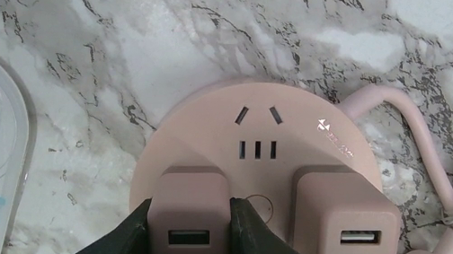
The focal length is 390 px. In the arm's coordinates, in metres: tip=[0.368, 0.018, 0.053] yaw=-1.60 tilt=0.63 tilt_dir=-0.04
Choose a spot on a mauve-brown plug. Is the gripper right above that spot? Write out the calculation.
Mauve-brown plug: pixel (190, 245)
Spot straight below the gripper: (193, 207)
Gap right in the image ≈ -0.001 m
Gap up in the image ≈ -0.001 m
Image right, in the arm's axes = (cos(yaw), sin(yaw)) = (cos(-1.60), sin(-1.60)) = (-0.029, -1.000)
Image up, in the arm's axes = (-sin(yaw), cos(yaw)) = (1.000, -0.029)
Move = gap right × image right + gap up × image up = -0.001 × (-0.029, -1.000) + (-0.001) × (1.000, -0.029) = (-0.001, 0.001) m
Goal = tip + move = (0.368, 0.018) + (-0.001, 0.001) = (0.367, 0.019) m
Length of the move = √((-0.001)² + 0.001²) = 0.001 m
Lined up (within 0.02 m)? 0.001 < 0.02, so yes
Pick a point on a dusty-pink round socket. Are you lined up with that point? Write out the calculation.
Dusty-pink round socket: pixel (279, 131)
Spot straight below the gripper: (193, 207)
Gap right in the image ≈ 0.033 m
Gap up in the image ≈ 0.027 m
Image right, in the arm's axes = (cos(yaw), sin(yaw)) = (cos(-1.60), sin(-1.60)) = (-0.029, -1.000)
Image up, in the arm's axes = (-sin(yaw), cos(yaw)) = (1.000, -0.029)
Move = gap right × image right + gap up × image up = 0.033 × (-0.029, -1.000) + 0.027 × (1.000, -0.029) = (0.026, -0.034) m
Goal = tip + move = (0.368, 0.018) + (0.026, -0.034) = (0.394, -0.016) m
Length of the move = √(0.026² + (-0.034)²) = 0.043 m
Lined up (within 0.02 m)? 0.043 ≥ 0.02, so no
